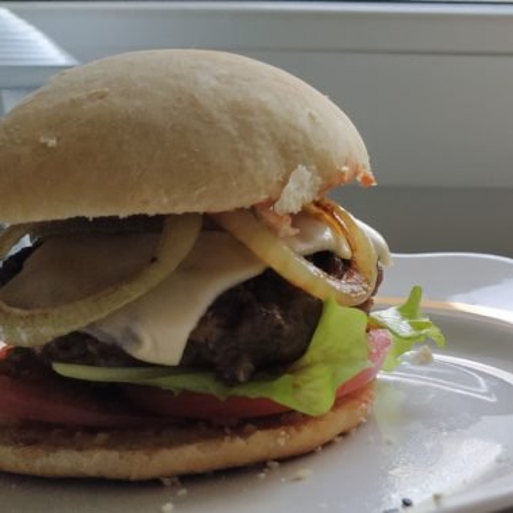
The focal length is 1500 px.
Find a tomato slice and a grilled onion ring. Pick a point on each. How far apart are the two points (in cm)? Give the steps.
Tomato slice: pixel (246, 402), depth ≈ 35.9 cm
Grilled onion ring: pixel (304, 267), depth ≈ 36.0 cm
Offset in the image plane ≈ 3.5 cm
Depth offset = 36.0 − 35.9 = 0.1 cm
Distance = √(offset in the image plane² + depth offset²) = √(3.5² + 0.1²) = 3.5 cm
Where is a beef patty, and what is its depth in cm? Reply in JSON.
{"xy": [219, 334], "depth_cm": 35.2}
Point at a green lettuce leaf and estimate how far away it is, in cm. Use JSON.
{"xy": [307, 371], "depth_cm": 36.3}
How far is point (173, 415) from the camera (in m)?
0.362
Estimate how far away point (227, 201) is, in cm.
34.2
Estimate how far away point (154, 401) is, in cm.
36.1
